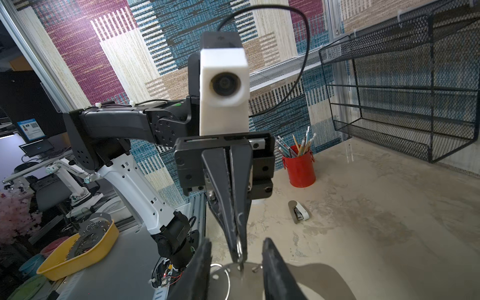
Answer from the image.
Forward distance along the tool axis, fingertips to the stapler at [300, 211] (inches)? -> 11.5 in.
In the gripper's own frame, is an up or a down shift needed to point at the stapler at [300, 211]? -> Down.
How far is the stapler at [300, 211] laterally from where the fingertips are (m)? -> 0.177 m right.
